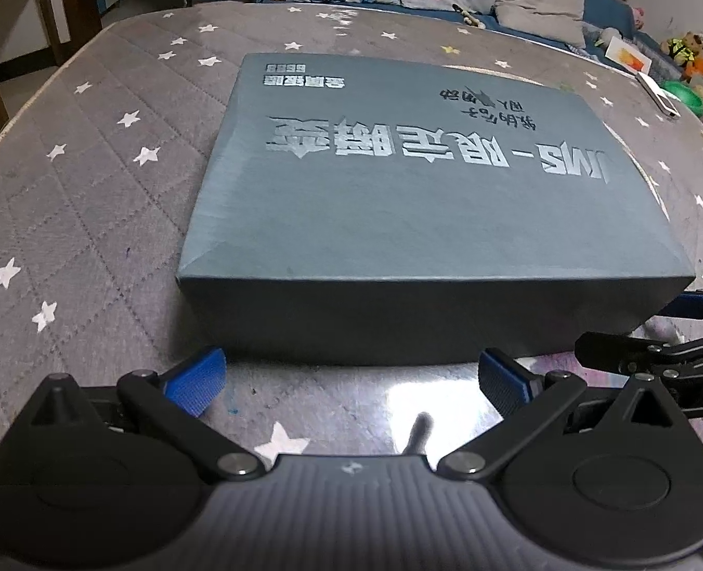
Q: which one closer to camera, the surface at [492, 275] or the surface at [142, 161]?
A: The surface at [492, 275].
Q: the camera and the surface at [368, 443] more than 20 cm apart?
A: No.
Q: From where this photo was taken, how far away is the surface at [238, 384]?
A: 18.4 cm.
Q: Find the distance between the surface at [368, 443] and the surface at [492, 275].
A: 9.5 cm.
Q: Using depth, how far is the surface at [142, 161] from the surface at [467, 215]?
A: 24.2 cm.
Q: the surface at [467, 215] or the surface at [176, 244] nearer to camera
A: The surface at [467, 215].
